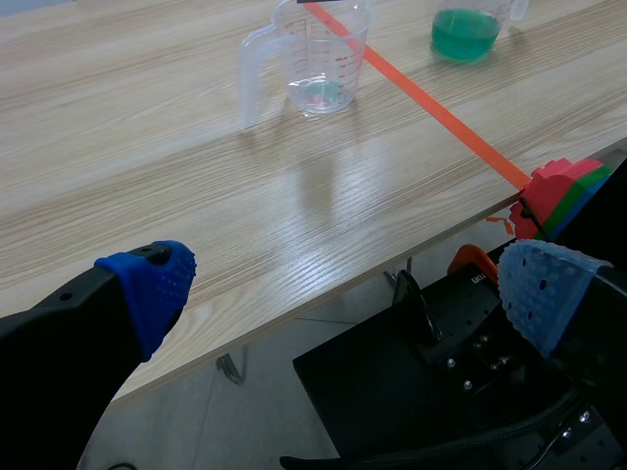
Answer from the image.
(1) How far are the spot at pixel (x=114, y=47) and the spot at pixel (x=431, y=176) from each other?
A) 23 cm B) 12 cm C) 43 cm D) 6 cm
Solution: C) 43 cm
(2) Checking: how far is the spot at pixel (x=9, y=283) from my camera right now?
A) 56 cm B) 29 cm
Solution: B) 29 cm
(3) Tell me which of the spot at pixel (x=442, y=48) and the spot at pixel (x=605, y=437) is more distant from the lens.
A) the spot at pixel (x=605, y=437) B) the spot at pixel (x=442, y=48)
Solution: B) the spot at pixel (x=442, y=48)
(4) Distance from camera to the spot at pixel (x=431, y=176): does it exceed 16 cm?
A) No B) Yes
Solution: B) Yes
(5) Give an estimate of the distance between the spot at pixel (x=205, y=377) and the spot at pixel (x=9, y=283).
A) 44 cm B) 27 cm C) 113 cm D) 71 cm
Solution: D) 71 cm
